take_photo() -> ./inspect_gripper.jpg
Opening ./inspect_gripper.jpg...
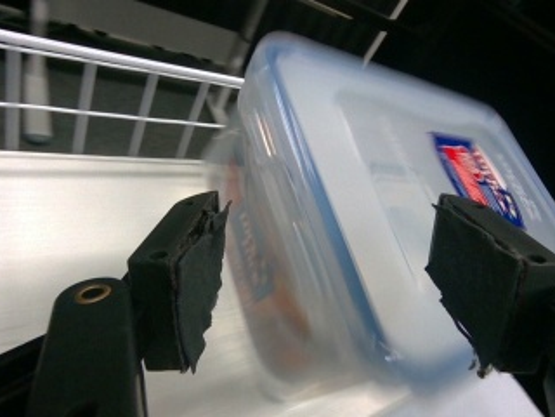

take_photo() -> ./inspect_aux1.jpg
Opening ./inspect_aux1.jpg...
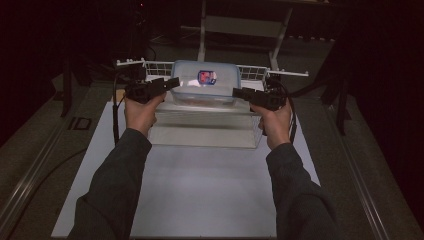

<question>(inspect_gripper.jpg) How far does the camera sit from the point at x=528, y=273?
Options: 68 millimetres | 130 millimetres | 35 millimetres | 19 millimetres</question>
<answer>68 millimetres</answer>
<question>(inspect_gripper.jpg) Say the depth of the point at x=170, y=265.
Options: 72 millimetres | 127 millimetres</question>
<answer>72 millimetres</answer>
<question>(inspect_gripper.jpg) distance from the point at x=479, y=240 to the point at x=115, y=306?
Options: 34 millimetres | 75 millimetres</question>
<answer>75 millimetres</answer>
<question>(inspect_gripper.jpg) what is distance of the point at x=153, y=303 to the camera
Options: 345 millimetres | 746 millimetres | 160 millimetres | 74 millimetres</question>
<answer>74 millimetres</answer>
